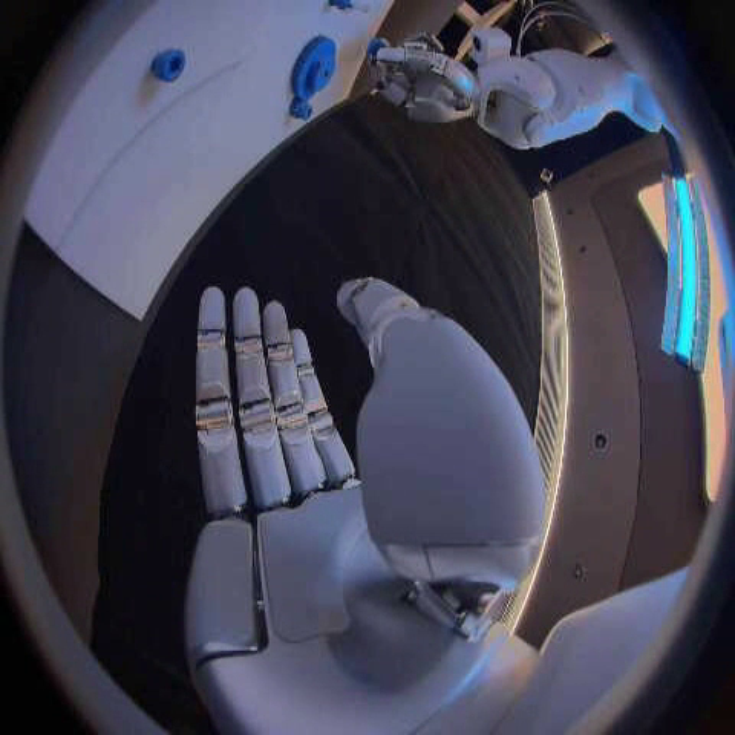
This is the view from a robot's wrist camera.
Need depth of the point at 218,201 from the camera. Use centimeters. 14.7 cm.
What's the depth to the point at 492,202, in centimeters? 108.2 cm.
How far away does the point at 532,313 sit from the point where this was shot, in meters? 1.137 m.
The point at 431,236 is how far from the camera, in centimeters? 80.7 cm.
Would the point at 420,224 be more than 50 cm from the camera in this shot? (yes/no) Yes.
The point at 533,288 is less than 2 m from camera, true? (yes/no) Yes.
